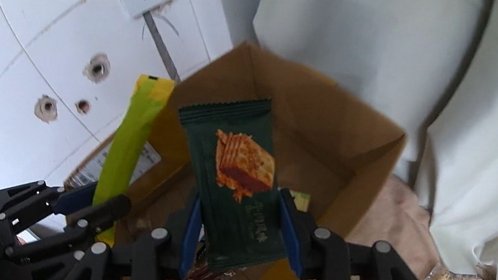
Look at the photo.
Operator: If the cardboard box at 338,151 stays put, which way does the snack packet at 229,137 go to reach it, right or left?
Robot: right
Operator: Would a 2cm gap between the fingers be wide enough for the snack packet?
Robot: no
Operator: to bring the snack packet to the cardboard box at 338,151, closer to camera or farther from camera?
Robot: farther
